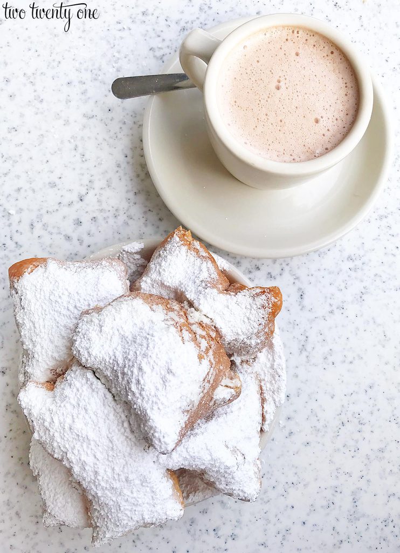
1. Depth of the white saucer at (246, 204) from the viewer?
0.511 meters
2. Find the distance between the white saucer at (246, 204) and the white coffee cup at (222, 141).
0.069 meters
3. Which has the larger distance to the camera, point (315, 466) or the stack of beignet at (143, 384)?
point (315, 466)
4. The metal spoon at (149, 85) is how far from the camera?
0.506 meters
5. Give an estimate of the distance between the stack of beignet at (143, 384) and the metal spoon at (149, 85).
0.197 meters
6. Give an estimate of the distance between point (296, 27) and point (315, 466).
0.277 meters
